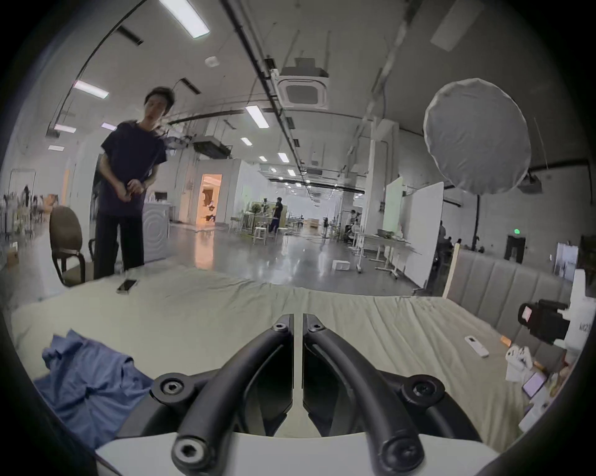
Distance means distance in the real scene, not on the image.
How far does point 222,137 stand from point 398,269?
7.64 metres

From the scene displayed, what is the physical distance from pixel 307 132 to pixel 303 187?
2425 millimetres

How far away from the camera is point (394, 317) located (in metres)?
0.74

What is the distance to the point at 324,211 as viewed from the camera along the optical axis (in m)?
7.17

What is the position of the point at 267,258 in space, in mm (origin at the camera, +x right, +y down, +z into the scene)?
(-627, 399, 3507)

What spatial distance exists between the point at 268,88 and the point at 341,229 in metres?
5.36

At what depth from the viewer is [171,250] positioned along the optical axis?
9.527 feet

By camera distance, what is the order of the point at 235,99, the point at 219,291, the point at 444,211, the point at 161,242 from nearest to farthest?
the point at 219,291, the point at 161,242, the point at 235,99, the point at 444,211

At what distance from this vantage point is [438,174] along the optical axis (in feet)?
17.83

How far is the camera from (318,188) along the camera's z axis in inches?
280.30

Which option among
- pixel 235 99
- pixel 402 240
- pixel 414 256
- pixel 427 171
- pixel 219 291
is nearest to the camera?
pixel 219 291

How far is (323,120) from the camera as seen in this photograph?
18.522 ft

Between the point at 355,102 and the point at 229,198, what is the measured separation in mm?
5798

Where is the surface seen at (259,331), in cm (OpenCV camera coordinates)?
(-13.8, 33.1, 56.5)

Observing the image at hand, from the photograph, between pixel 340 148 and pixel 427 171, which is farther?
pixel 340 148

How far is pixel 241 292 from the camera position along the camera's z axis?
856 millimetres

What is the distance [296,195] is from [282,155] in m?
1.95

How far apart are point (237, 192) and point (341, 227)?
170.92 inches

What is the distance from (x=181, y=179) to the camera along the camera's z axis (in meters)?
5.98

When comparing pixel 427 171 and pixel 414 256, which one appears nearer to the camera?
pixel 414 256

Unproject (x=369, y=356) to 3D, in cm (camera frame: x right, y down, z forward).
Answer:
(23.6, 39.2, 47.5)

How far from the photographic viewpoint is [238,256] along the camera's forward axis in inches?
131.18
